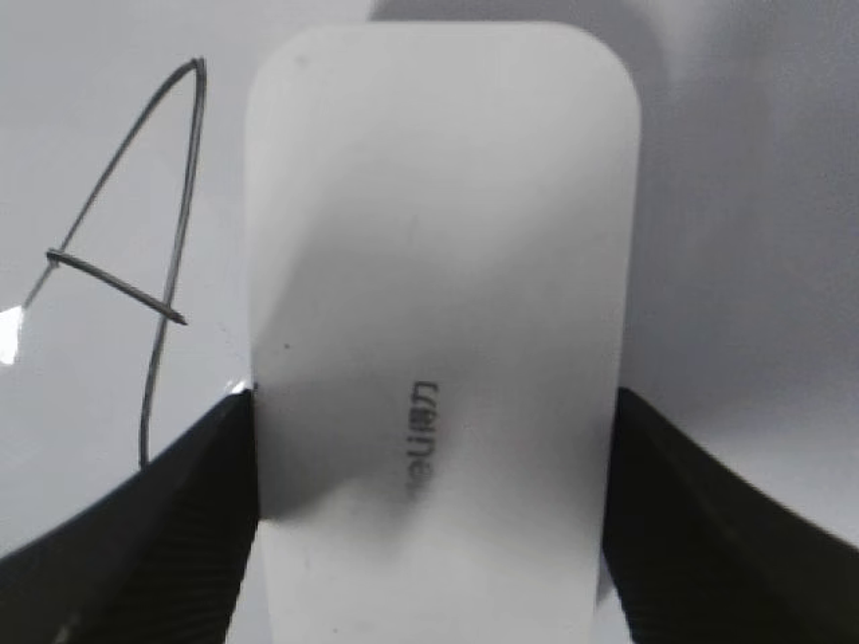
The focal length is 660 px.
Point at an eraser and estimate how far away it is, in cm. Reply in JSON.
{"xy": [436, 309], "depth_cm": 10.4}
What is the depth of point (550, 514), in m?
0.111
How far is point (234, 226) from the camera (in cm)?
14.1
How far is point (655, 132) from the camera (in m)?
0.119
